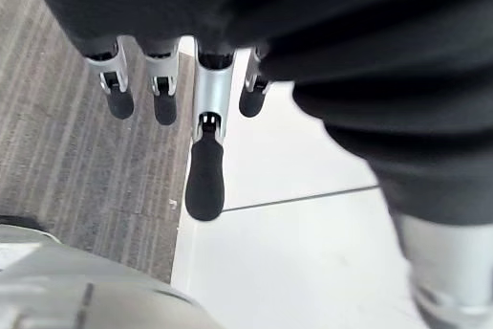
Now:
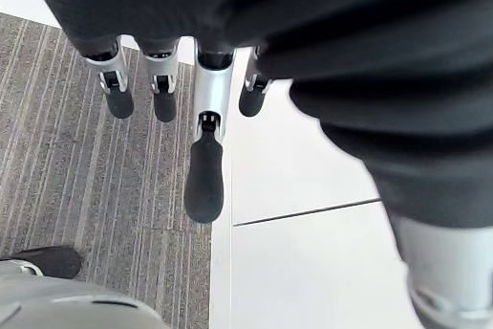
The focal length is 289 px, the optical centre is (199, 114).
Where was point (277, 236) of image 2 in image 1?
[239, 228]
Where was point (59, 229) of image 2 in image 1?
[23, 201]
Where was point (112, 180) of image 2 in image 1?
[83, 158]
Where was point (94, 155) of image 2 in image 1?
[67, 131]
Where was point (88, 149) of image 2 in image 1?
[61, 124]
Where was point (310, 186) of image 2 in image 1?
[274, 180]
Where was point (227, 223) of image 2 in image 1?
hidden
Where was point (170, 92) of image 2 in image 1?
on the gripper
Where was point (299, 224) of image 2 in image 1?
[260, 217]
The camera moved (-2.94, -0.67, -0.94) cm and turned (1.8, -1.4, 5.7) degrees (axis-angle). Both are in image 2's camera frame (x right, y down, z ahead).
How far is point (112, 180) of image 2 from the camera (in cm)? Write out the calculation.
In image 1: (83, 158)
Lens distortion: small
With the camera's turn undone = (83, 158) rotated by (-1.8, 1.4, -5.7) degrees = (96, 178)
Disparity in x = 96 - 112 = -16 px
Pixels from centre = 96 - 199 = -103 px
Depth = (focal length * move right - pixels from centre * move ahead) / disparity = (289 * (-2.94) - (-103) * (-0.94)) / (-16) = (-849.66 - 96.82) / (-16) = -946.48 / (-16) = 59.2 cm
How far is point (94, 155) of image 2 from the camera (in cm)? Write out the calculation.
In image 1: (67, 131)
Lens distortion: small
With the camera's turn undone = (67, 131) rotated by (-1.8, 1.4, -5.7) degrees = (78, 152)
Disparity in x = 78 - 94 = -16 px
Pixels from centre = 78 - 199 = -121 px
Depth = (focal length * move right - pixels from centre * move ahead) / disparity = (289 * (-2.94) - (-121) * (-0.94)) / (-16) = (-849.66 - 113.74) / (-16) = -963.4 / (-16) = 60.2 cm
